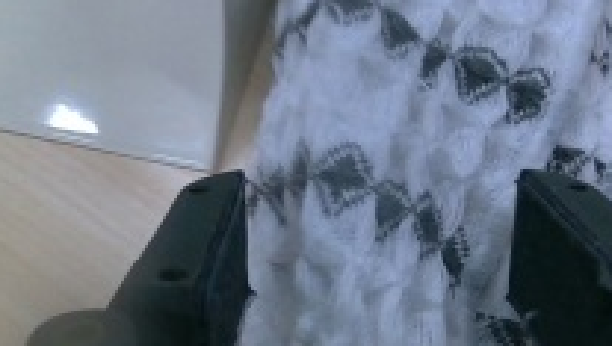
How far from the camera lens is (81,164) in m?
0.149

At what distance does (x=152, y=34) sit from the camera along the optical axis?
0.164m

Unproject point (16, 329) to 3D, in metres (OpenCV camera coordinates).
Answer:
(-0.059, 0.032, 0.133)

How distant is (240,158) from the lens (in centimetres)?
14.7

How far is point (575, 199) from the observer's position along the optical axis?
85 mm

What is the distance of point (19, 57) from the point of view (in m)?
0.163

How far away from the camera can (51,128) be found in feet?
0.504

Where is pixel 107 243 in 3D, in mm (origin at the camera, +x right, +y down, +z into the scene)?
(-43, 15, 140)

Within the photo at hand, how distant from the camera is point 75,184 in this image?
0.481 ft

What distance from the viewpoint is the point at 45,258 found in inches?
5.49

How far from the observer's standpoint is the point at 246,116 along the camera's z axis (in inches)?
6.00

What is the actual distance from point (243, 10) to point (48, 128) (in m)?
0.054

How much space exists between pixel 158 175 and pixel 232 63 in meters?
0.031

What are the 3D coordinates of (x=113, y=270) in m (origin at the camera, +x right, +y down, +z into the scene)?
(-0.041, 0.021, 0.137)
